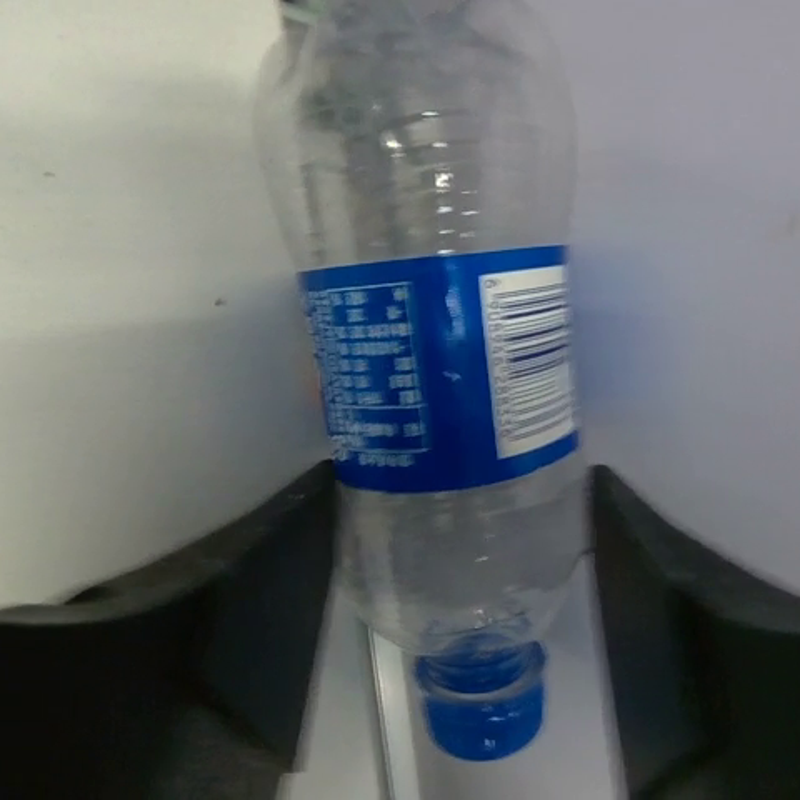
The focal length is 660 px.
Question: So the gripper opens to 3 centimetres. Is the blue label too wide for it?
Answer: yes

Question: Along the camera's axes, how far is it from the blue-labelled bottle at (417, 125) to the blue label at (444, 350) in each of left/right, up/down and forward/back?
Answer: right 0.5 centimetres, then down 3.9 centimetres, then back 0.1 centimetres

